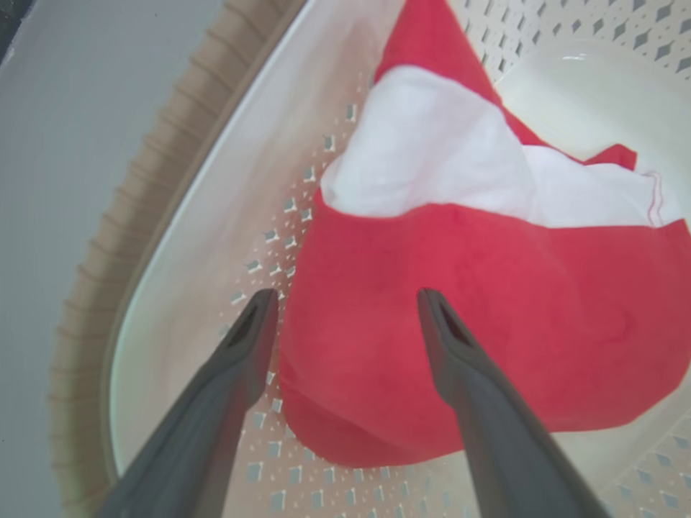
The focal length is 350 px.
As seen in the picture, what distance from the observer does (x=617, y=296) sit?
6.01 inches

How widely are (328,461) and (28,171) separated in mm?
348

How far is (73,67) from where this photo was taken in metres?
0.295

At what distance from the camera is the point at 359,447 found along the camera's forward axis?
14.9 centimetres

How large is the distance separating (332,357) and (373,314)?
2.0cm

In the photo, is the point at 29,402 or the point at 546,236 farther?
the point at 29,402

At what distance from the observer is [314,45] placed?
0.319ft

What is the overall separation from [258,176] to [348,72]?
0.148ft

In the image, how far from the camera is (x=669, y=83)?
154 mm

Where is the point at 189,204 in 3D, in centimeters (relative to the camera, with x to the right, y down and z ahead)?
(-4.1, -1.4, 9.3)

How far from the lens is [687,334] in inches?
6.08

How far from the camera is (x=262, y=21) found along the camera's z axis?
8.5 cm

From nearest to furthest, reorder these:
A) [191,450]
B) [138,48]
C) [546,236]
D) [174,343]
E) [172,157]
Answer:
[191,450], [172,157], [174,343], [546,236], [138,48]

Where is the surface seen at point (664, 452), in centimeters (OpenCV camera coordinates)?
(15.1, 9.3, 16.0)

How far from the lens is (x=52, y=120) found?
29.8cm

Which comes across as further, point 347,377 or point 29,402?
point 29,402

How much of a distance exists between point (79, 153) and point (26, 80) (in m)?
0.099

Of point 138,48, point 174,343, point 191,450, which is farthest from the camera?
point 138,48

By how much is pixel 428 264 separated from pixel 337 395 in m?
0.058

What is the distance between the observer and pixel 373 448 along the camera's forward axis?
149mm

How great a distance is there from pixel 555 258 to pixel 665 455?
11.2 centimetres

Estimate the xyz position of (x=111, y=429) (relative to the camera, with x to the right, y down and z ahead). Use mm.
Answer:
(-64, 47, 97)

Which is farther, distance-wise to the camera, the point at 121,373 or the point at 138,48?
the point at 138,48
